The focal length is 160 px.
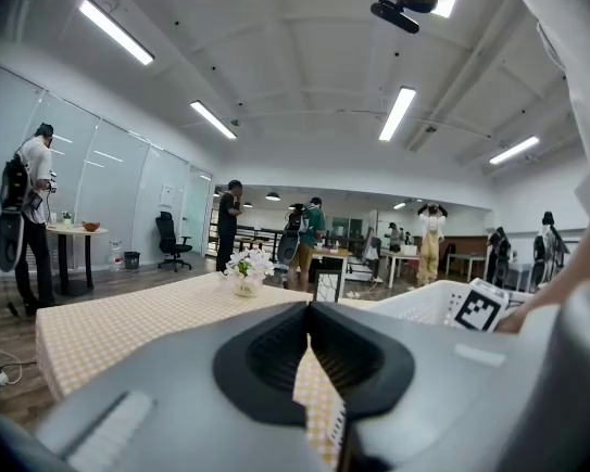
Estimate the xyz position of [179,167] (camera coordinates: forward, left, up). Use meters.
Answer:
(3.082, 2.609, 1.479)

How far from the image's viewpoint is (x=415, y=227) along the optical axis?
4927 millimetres

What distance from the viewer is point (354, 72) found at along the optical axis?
178.9cm

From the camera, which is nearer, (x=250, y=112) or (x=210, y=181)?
(x=250, y=112)

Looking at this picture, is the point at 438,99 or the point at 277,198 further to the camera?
the point at 277,198

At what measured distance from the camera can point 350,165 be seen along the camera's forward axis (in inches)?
137.71

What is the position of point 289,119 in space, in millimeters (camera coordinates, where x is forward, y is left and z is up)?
(3278, 153, 2707)

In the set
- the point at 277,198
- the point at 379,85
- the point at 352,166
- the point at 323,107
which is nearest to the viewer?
the point at 379,85

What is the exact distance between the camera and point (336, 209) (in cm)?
554.0

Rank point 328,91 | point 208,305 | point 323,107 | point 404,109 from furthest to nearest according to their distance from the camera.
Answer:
point 323,107 > point 328,91 > point 404,109 > point 208,305

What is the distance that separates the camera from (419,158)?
310.8 centimetres

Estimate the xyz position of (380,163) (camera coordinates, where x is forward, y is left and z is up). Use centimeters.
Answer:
(333.7, -202.2, 169.6)

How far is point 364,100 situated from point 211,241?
6061 mm

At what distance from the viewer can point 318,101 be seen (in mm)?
2643

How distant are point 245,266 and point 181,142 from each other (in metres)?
3.959

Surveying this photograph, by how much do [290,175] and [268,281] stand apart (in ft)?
8.174

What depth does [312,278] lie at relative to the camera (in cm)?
333.0

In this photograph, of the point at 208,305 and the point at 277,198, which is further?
the point at 277,198

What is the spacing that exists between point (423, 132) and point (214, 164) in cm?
522.9

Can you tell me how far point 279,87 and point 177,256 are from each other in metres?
3.941

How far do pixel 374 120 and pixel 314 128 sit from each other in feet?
4.664

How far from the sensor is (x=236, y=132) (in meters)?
3.757

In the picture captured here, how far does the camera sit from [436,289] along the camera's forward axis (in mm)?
285
